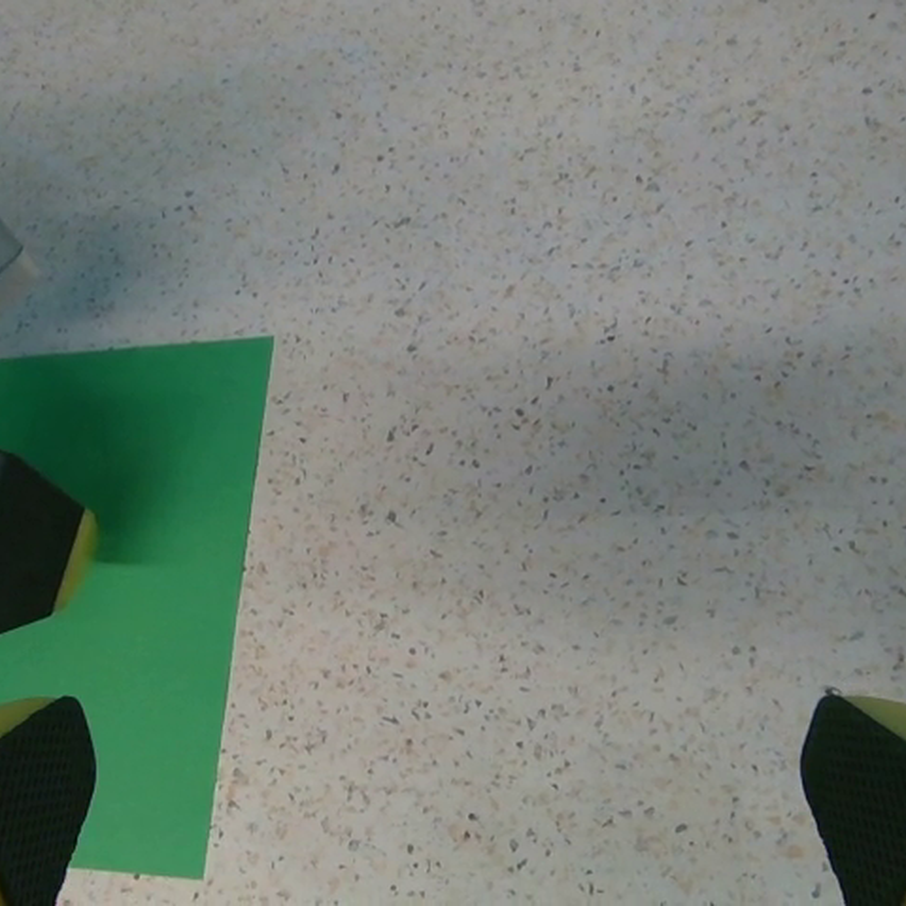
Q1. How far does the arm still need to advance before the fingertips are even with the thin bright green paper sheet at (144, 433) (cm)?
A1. 20.4 centimetres ahead.

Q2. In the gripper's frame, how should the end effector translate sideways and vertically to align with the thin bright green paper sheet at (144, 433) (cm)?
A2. Go 12.0 centimetres left and 5.0 centimetres down.

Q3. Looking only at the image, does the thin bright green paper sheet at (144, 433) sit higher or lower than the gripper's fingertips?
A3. The thin bright green paper sheet at (144, 433) is higher in the image.

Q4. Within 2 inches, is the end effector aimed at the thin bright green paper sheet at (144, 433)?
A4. no

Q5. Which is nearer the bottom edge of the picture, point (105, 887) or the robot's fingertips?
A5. Point (105, 887) is closer to the bottom edge than the robot's fingertips.

